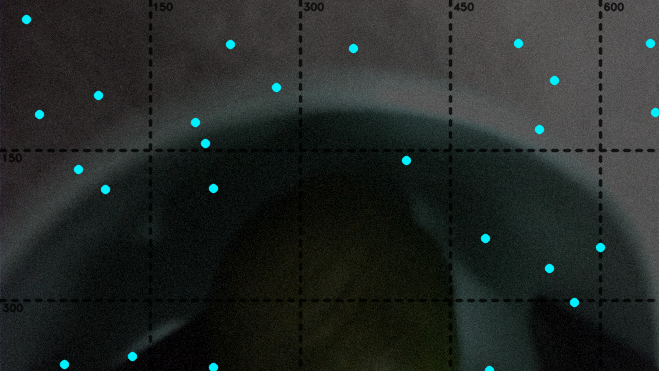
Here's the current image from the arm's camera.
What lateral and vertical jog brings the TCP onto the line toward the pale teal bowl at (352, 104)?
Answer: left 0.8cm, up 4.6cm
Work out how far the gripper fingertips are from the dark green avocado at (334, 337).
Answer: 4.1cm
